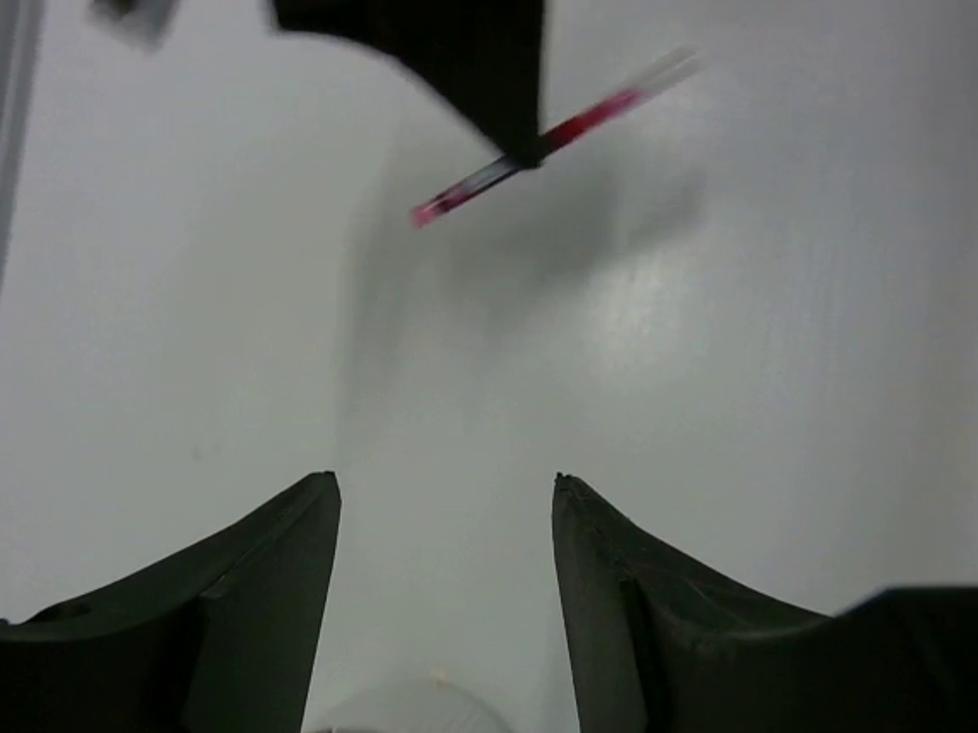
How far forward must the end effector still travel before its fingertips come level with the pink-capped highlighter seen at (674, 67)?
32.7 centimetres forward.
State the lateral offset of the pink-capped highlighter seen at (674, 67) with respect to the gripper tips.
For the pink-capped highlighter seen at (674, 67): 13.1 centimetres to the right.
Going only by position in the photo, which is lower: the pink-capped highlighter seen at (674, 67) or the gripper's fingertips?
The gripper's fingertips are lower in the photo.
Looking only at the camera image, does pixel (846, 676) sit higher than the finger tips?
No.
